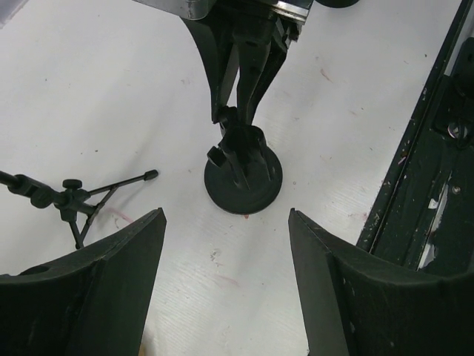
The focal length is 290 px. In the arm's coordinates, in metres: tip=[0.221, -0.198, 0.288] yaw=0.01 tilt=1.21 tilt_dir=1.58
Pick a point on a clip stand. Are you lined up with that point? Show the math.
Clip stand: at (69, 202)
Where the gripper would land if lowered vertically: (237, 258)
Gap right in the image: about -0.195 m
Gap up in the image: about 0.058 m
Image right, in the arm's axes = (cos(yaw), sin(yaw)) = (cos(0.01), sin(0.01)) = (1.000, 0.010)
Image up, in the arm's axes = (-sin(yaw), cos(yaw)) = (-0.010, 1.000)
Move = gap right * image right + gap up * image up = -0.195 * (1.000, 0.010) + 0.058 * (-0.010, 1.000) = (-0.196, 0.056) m
Target = tip + move = (0.221, -0.198) + (-0.196, 0.056) = (0.025, -0.142) m
Distance to move = sqrt((-0.196)^2 + 0.056^2) = 0.204 m
Lined up (within 0.02 m)? 0.204 >= 0.02, so no
